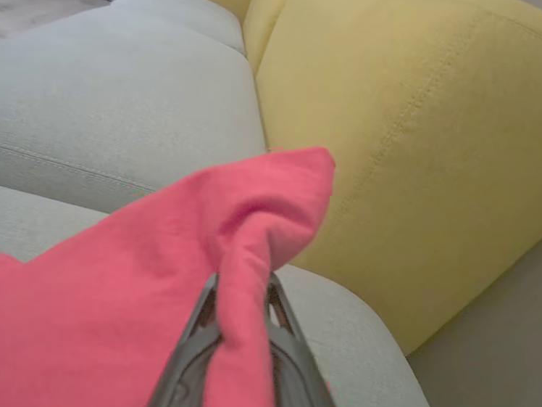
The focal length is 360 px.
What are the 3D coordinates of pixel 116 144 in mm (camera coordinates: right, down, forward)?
(-208, -80, 478)

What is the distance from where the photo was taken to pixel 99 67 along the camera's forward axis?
2.083 ft

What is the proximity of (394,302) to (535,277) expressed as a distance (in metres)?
0.196

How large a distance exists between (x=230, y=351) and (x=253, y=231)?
0.034m

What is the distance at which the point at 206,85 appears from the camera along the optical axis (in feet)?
2.658

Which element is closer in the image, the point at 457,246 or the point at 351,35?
the point at 457,246

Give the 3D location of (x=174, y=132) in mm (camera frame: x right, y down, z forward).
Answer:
(-149, -108, 555)

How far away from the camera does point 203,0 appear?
213.4 centimetres

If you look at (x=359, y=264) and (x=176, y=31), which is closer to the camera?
(x=359, y=264)

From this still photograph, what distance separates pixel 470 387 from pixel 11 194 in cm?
66.5

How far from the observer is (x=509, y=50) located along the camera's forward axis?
388mm

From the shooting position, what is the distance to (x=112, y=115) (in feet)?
1.694

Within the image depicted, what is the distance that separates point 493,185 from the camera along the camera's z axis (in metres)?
0.434

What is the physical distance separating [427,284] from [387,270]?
70 mm

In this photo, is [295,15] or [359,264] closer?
[359,264]

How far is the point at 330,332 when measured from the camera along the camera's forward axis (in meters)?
0.328

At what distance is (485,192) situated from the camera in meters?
0.438
